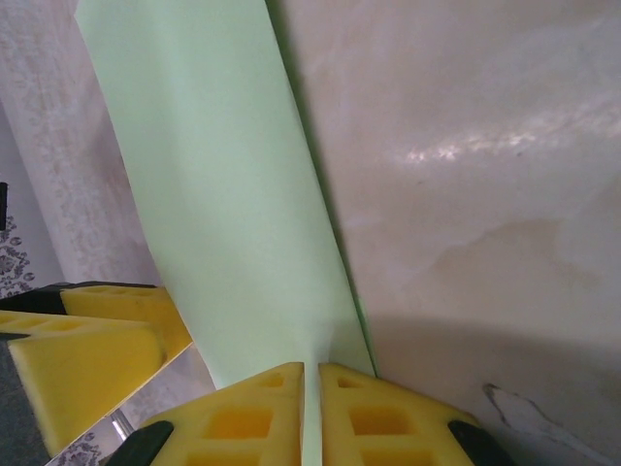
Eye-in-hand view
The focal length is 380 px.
point [389, 236] depth value	6.7 centimetres.
line length point [151, 349] to point [180, 284]	3.0 centimetres.
distance to point [109, 47] minus distance to point [29, 341]	2.6 centimetres.
range to point [180, 284]	14.8 centimetres.
distance camera to point [18, 35]	28.4 centimetres.
spatial distance point [389, 236] to point [18, 35]	35.2 centimetres.
